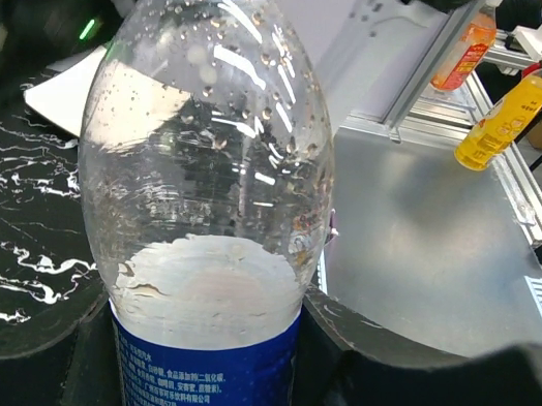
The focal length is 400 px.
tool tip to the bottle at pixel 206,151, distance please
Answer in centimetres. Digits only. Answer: 8.2
